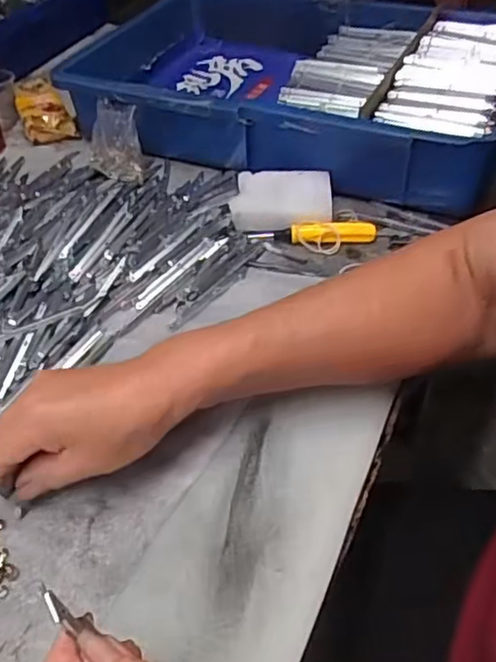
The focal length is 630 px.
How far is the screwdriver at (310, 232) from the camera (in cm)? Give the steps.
Opposite edges: (245, 236), (378, 231)
True size across the view ≈ 11.1 cm
Size in pixels = √((378 - 245)² + (236 - 231)²) = 133 px
Depth = focal length × true size / size in pixels = 630 × 11.1 / 133 = 52.6 cm
